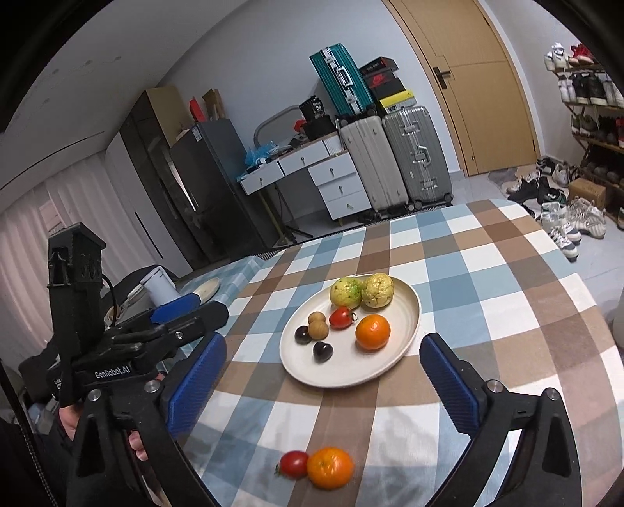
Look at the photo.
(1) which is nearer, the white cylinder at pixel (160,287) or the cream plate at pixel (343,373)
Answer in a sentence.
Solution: That's the cream plate.
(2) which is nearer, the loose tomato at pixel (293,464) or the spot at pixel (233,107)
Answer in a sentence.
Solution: That's the loose tomato at pixel (293,464).
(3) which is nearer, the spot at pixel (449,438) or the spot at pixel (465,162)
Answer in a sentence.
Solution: That's the spot at pixel (449,438).
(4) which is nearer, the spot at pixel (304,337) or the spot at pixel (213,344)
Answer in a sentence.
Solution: That's the spot at pixel (213,344).
